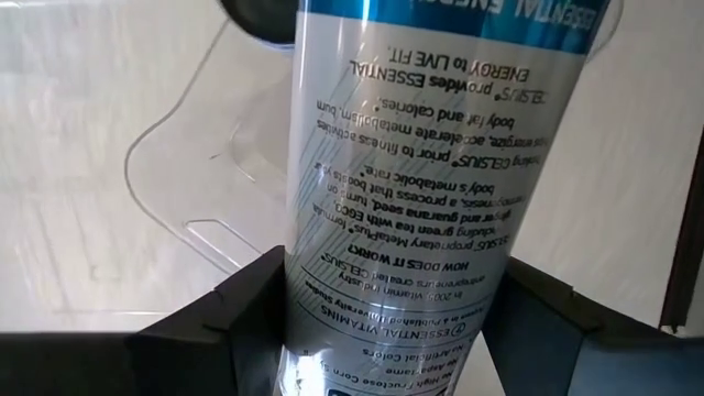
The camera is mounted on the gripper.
| closest to lens, point (39, 68) or point (446, 348) | point (446, 348) |
| measured depth of point (426, 262) | 65 mm |
| lens-to-point (145, 211) distance | 329 mm |
| depth excess of point (548, 263) over point (559, 290) | 234 mm |
| camera depth of point (592, 179) | 287 mm |
| direct distance point (592, 179)–point (446, 348) | 278 mm |
